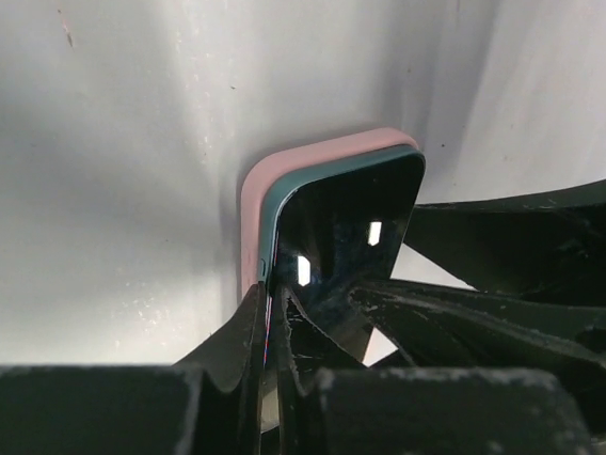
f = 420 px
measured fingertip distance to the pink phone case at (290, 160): 4.7 cm
